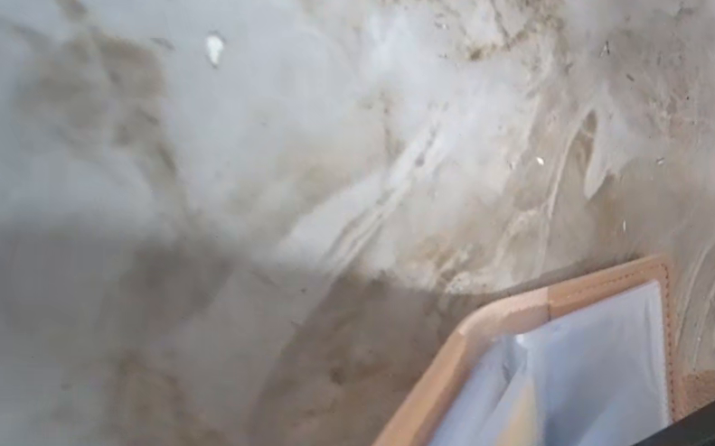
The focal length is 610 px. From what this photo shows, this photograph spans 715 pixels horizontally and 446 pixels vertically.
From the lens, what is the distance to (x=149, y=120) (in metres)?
0.104

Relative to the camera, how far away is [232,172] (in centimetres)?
11.0

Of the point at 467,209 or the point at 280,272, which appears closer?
the point at 280,272

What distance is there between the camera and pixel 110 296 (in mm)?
99

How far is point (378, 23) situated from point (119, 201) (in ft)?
0.183

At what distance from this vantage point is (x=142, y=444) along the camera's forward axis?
98 millimetres

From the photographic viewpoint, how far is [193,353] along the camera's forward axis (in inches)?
4.07

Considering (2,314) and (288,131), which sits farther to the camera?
(288,131)

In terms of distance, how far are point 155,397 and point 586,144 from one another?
0.387ft

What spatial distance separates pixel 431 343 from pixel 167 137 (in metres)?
0.058

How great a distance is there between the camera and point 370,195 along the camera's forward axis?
0.405 feet

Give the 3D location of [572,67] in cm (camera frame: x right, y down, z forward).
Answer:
(5.5, -3.7, 16.0)

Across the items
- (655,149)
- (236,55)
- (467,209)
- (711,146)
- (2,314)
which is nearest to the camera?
(2,314)

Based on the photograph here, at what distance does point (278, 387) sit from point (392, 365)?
2.4 cm

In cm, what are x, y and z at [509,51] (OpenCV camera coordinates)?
(3.5, -3.6, 14.7)

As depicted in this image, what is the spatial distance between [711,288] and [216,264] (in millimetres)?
178

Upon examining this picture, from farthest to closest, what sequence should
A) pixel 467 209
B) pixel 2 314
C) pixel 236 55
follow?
pixel 467 209 → pixel 236 55 → pixel 2 314

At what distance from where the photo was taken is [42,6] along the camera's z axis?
0.326 ft

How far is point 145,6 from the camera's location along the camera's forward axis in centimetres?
10.6

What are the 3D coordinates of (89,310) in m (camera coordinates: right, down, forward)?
(-0.035, 0.013, 0.097)

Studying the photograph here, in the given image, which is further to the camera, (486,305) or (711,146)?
(711,146)

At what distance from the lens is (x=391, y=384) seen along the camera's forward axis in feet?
0.402
